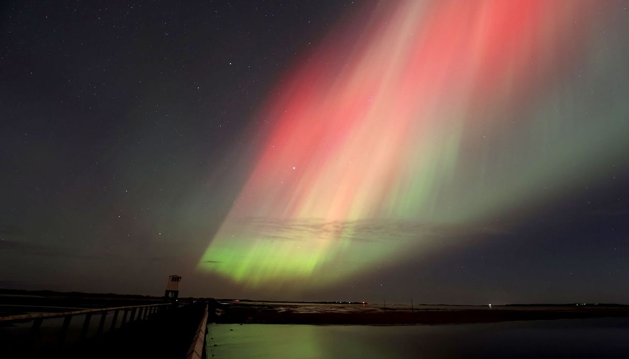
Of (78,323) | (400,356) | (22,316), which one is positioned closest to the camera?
(22,316)

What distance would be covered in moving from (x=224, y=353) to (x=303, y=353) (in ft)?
17.1

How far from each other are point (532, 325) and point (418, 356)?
149 feet

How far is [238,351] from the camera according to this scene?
21.6 meters

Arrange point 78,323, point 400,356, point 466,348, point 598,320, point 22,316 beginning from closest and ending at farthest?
point 22,316
point 400,356
point 466,348
point 78,323
point 598,320

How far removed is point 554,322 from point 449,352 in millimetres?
56192

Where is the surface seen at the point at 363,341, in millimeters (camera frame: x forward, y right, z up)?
(29234, 4275, -14106)

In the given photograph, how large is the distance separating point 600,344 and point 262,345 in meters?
31.2

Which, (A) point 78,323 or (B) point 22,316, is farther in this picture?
(A) point 78,323

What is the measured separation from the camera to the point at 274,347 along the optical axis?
24.1 m

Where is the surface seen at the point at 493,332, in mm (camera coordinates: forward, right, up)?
(41656, 22248, -18946)

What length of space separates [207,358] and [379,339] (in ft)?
60.0

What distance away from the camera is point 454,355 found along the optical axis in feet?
75.3

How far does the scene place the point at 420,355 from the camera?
22.9 meters

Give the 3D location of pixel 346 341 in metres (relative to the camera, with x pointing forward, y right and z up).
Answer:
(29.28, 2.75, -14.08)

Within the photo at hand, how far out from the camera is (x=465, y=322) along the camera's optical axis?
60469 mm

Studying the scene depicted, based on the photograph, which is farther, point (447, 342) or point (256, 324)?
point (256, 324)

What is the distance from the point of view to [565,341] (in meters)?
32.7

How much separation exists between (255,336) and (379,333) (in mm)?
13853

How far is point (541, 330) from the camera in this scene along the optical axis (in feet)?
149

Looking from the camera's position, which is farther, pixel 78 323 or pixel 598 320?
pixel 598 320

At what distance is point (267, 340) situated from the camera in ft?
93.9

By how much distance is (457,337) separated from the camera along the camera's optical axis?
3481cm
